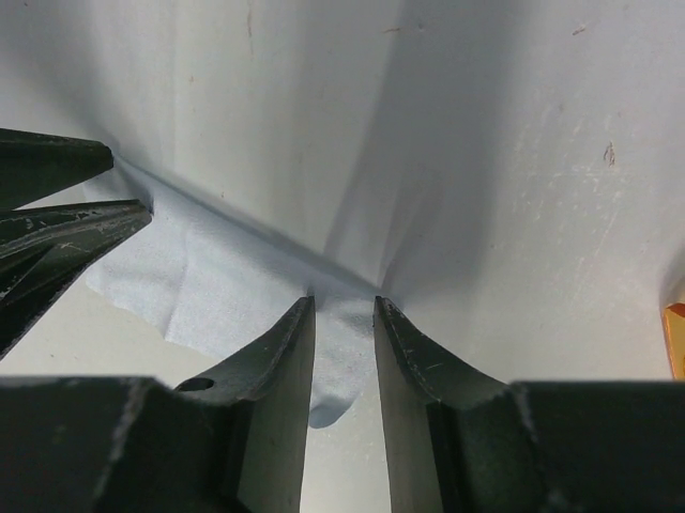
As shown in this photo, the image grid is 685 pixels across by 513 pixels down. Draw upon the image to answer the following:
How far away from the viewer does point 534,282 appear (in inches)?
5.06

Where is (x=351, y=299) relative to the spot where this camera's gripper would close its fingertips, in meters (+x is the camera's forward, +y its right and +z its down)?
(0.001, 0.003, -0.002)

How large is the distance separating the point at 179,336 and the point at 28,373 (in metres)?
0.120

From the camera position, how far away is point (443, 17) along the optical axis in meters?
0.111

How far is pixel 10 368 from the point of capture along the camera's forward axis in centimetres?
23.8

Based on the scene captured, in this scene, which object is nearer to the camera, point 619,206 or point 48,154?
point 619,206

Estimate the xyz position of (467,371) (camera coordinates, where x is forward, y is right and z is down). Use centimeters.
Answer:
(8.3, 2.4, 2.2)

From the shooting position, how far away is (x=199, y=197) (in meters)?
0.155

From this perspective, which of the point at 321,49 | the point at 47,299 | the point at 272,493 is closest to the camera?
the point at 272,493

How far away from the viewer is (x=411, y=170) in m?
0.128

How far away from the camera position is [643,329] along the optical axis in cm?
12.4

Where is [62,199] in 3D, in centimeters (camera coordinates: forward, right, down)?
(16.9, -11.6, -2.4)

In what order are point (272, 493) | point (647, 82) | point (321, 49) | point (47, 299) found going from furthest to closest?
point (47, 299) > point (321, 49) > point (647, 82) > point (272, 493)

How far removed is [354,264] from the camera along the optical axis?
0.145 m

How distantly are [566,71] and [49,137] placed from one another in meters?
0.163

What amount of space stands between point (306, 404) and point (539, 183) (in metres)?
0.092

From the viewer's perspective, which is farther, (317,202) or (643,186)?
(317,202)

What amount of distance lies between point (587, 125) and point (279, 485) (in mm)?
113

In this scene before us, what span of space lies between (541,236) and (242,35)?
11.0 cm

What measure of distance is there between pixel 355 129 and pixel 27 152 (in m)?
0.107

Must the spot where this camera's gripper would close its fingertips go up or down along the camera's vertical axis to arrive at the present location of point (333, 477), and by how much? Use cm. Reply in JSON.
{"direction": "down", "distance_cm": 8.2}

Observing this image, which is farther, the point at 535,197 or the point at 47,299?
the point at 47,299

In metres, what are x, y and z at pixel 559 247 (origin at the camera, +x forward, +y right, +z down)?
(0.123, 0.062, -0.003)

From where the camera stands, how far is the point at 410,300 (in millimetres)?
144

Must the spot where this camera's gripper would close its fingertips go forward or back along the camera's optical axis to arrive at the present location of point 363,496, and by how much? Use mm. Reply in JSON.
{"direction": "forward", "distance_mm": 37}

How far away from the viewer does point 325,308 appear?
155 millimetres

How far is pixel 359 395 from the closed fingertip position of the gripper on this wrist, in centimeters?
4.1
